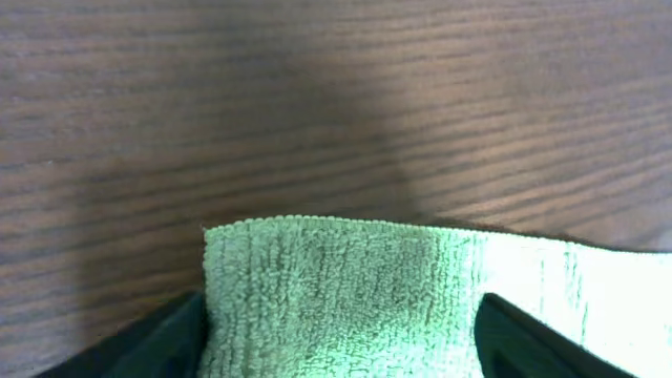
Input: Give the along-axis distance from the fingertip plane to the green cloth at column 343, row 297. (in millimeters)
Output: 14 mm
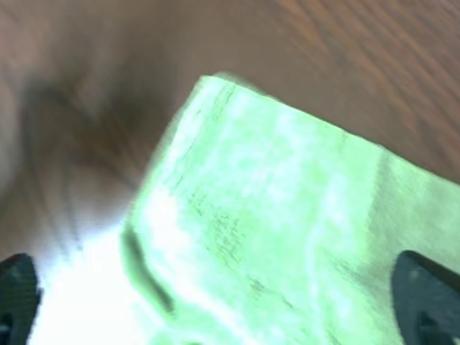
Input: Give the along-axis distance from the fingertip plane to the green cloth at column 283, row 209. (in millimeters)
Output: 156 mm
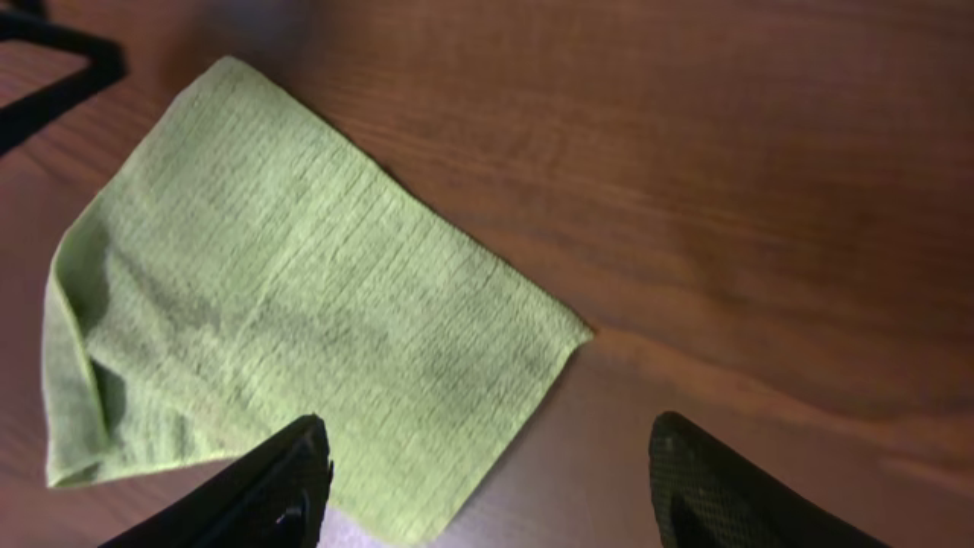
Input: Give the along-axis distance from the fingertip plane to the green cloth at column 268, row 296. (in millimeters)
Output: 177 mm
